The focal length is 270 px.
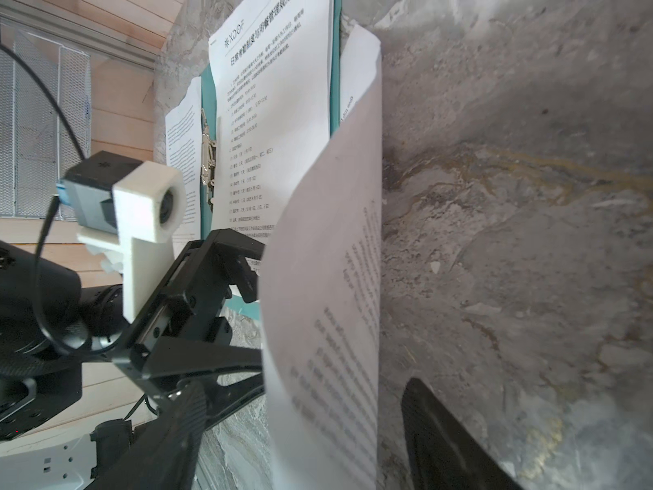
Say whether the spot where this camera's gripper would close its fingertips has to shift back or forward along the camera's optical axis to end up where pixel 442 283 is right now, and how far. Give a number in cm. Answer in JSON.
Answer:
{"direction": "forward", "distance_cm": 5.3}

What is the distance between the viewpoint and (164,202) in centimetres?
13.6

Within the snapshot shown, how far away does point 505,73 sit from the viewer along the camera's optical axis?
0.417 ft

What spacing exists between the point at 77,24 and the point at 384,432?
89.9 cm

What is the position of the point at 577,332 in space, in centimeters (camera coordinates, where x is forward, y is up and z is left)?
(11.3, -3.0, -9.3)

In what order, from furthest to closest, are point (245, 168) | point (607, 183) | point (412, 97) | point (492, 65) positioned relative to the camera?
point (245, 168) > point (412, 97) > point (492, 65) > point (607, 183)

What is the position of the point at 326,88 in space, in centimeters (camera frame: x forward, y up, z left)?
(20.2, 10.9, 0.1)

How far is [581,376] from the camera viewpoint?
0.113 meters

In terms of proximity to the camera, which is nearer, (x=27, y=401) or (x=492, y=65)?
(x=492, y=65)

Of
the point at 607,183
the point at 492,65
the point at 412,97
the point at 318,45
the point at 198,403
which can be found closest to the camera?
the point at 198,403

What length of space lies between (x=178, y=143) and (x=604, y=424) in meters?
0.576

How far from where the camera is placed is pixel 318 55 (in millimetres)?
207

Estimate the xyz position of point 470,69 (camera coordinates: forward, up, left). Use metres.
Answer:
(0.136, 0.078, -0.067)

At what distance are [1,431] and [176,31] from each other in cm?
59.5

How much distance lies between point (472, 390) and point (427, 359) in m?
0.022

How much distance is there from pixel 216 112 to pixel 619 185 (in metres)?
0.381

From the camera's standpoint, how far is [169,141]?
0.527m

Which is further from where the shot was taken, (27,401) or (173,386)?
(27,401)

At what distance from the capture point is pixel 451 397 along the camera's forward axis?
0.477 ft

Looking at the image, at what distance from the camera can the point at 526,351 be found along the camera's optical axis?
12.4cm

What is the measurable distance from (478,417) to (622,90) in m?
0.133

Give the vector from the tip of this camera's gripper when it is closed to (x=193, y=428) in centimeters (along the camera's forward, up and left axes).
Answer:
(-2.5, 0.4, 2.4)

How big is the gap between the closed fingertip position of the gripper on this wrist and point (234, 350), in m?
0.060

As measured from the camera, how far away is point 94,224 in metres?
0.128

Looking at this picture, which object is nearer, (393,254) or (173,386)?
(173,386)

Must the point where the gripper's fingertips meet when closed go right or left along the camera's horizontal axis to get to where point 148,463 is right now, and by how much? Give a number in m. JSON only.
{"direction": "left", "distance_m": 0.027}

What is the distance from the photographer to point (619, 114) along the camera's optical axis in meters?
0.105
